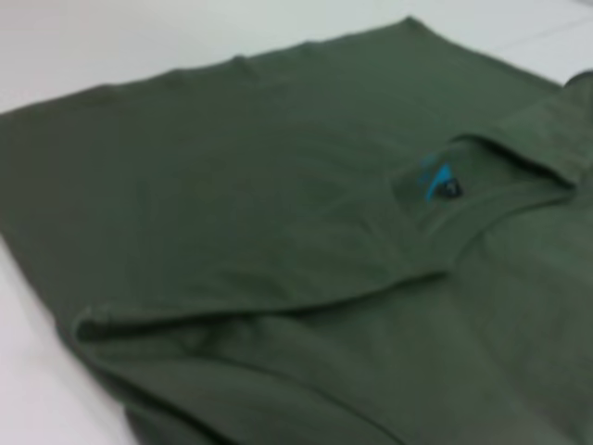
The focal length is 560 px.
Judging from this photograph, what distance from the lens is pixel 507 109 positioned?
0.513m

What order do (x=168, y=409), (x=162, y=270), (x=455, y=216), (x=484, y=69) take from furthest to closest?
(x=484, y=69) → (x=455, y=216) → (x=162, y=270) → (x=168, y=409)

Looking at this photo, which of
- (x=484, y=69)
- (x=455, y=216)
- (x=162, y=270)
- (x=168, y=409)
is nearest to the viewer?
(x=168, y=409)

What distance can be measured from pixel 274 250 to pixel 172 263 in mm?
59

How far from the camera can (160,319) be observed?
0.277m

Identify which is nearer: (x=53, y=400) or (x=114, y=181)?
(x=53, y=400)

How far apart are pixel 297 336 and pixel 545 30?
610 millimetres

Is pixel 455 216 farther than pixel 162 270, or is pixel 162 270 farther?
pixel 455 216

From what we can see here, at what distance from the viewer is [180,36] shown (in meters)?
0.580

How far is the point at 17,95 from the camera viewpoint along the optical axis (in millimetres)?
452

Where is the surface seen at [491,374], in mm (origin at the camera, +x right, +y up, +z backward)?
(98, -72, -277)

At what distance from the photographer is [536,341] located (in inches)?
11.66

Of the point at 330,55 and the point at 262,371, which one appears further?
the point at 330,55

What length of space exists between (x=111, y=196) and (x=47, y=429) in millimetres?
164

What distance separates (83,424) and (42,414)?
0.018m

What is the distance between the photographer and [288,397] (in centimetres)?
25.6

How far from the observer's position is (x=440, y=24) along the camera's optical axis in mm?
693

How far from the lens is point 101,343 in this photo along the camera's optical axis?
0.879 ft

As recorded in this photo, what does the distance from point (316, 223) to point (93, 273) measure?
5.30 inches

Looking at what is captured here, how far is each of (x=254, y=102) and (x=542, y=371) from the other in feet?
1.014

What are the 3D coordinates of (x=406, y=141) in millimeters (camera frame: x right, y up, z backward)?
(93, 68, -454)

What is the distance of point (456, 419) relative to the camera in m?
0.256

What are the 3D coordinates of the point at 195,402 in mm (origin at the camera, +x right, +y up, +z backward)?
(-41, -76, -245)
